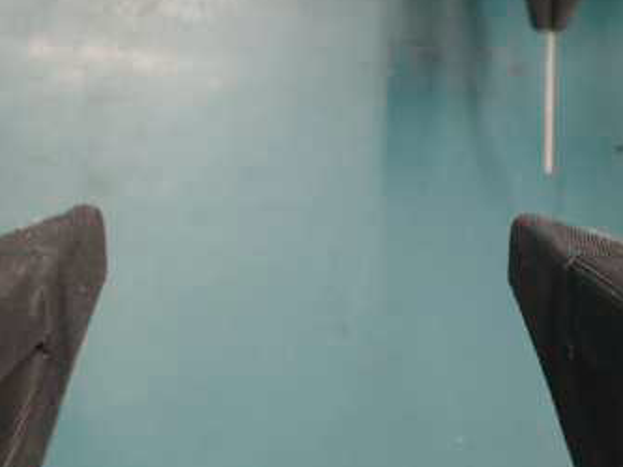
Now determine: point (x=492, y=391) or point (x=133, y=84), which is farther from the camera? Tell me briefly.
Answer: Point (x=133, y=84) is the more distant one.
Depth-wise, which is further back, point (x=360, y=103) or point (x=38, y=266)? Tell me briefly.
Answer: Point (x=360, y=103), I'd say.
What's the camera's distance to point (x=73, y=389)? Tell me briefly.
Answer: It's 31.5 centimetres away.
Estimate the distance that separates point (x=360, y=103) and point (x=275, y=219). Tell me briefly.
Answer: Straight line: 5.6 centimetres.
